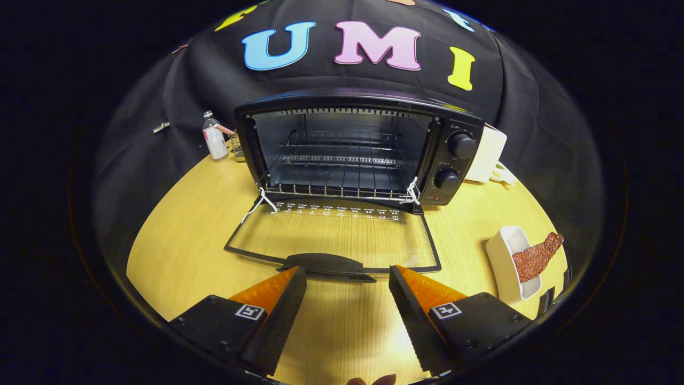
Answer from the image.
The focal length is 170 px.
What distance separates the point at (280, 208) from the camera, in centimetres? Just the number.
29.0
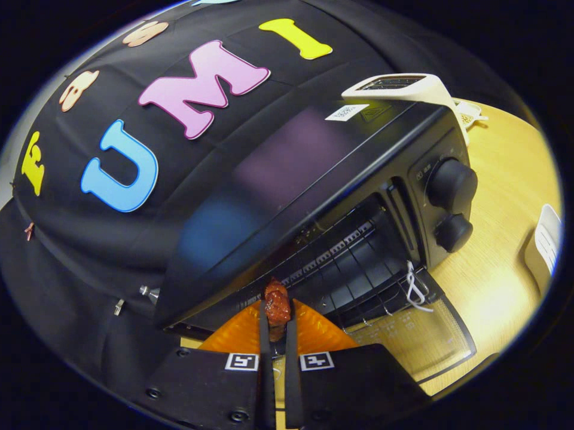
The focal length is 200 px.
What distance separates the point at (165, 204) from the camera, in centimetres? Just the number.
54.9
